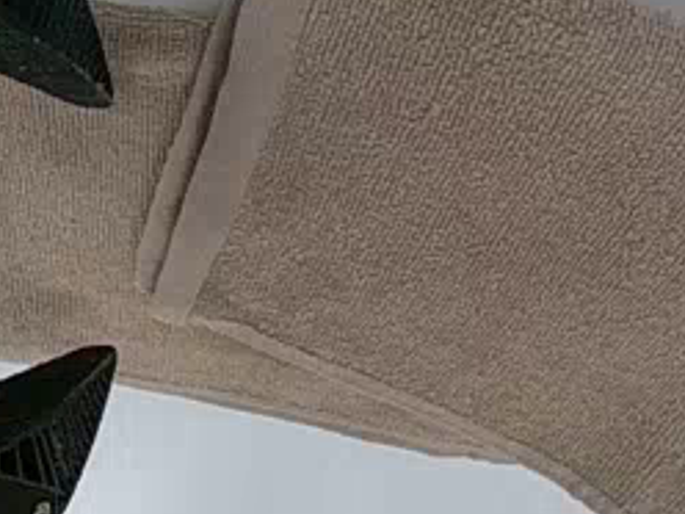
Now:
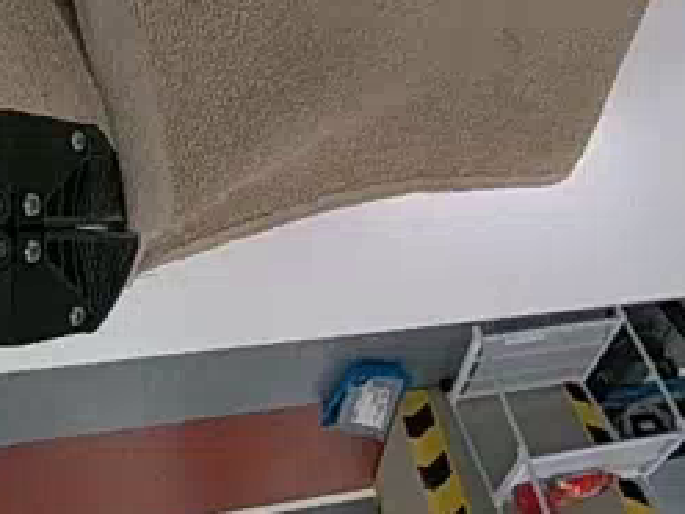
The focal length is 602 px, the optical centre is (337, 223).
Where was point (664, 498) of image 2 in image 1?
out of view
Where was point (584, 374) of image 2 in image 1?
out of view
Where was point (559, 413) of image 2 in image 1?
out of view
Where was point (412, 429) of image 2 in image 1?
out of view
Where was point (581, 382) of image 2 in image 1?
out of view
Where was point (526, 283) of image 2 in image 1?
out of view
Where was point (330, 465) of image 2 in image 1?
out of view
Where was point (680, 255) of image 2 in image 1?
out of view
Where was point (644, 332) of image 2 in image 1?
out of view
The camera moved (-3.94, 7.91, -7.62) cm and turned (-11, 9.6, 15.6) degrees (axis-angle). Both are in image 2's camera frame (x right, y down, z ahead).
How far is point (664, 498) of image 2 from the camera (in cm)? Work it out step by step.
Same point in image 1: out of view, so can't triangulate
Depth ≈ 204.3 cm
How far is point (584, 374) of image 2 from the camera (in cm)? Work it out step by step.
Same point in image 1: out of view, so can't triangulate
Depth ≈ 227.3 cm
